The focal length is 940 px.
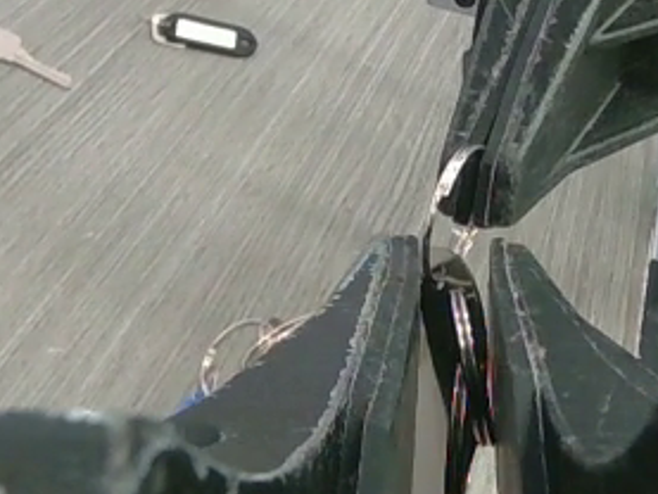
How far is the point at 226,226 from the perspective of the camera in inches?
16.06

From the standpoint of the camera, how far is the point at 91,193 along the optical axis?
15.83 inches

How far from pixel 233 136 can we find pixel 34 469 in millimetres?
417

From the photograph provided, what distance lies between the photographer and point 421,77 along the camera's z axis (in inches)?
20.37

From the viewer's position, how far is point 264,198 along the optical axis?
1.392ft

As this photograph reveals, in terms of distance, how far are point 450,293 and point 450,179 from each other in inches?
0.78

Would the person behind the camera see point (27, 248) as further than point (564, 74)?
Yes

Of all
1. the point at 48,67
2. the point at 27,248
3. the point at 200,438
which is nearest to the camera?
the point at 200,438

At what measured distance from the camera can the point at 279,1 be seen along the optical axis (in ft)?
1.742

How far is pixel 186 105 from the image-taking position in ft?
1.482

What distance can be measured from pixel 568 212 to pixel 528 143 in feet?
1.112

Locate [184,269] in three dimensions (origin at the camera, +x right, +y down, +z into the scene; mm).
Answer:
(-56, 8, 387)

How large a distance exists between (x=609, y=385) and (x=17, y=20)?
1.417 ft

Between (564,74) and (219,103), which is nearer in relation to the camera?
(564,74)

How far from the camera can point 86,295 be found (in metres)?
0.369

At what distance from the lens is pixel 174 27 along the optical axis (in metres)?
0.481

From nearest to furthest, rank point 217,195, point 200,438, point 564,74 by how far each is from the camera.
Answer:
point 200,438 → point 564,74 → point 217,195

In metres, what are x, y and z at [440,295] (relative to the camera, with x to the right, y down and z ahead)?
(0.017, 0.007, 0.139)

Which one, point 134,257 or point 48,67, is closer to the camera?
point 134,257

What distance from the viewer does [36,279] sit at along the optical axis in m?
0.368

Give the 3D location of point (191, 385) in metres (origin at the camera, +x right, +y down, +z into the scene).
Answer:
(-0.048, 0.049, 0.353)

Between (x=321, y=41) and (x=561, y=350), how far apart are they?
44.0cm

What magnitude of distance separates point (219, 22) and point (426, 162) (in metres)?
0.133
